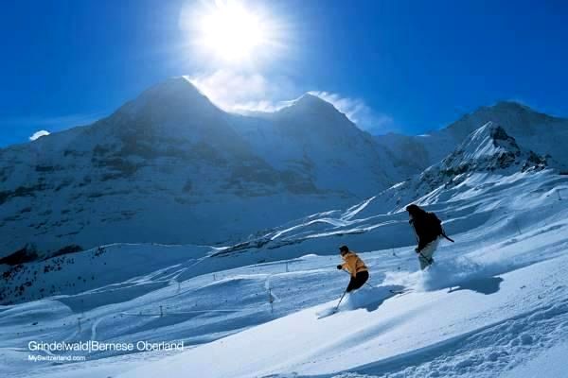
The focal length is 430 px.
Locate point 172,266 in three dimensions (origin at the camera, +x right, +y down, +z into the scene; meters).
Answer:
(-10.93, 7.68, 42.47)

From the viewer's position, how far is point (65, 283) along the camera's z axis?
4594cm

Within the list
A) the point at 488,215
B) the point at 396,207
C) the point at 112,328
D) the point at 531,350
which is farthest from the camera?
the point at 396,207

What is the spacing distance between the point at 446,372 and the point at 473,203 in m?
47.6

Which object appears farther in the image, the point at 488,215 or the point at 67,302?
the point at 488,215

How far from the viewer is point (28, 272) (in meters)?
54.4

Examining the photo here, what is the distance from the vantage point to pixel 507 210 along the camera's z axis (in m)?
39.8

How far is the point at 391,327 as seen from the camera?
4297mm

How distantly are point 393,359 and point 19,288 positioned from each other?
56.0m

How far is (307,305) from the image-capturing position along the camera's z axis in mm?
14867

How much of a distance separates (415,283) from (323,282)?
36.8 feet

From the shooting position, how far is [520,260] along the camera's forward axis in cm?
622

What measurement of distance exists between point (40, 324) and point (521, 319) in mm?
24990

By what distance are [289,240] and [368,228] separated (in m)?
7.97

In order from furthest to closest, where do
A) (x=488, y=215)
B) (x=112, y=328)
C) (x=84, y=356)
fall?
(x=488, y=215) → (x=112, y=328) → (x=84, y=356)

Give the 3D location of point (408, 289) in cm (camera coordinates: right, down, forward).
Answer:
(204, 165, 708)

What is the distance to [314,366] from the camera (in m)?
3.68

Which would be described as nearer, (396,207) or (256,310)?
(256,310)

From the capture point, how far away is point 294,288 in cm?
1817

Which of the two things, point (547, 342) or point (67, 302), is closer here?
point (547, 342)

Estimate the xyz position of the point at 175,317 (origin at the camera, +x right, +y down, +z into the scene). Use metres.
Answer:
(-4.25, 5.07, 16.95)

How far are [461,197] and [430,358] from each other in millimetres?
59498

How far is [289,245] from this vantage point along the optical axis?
40.9 m
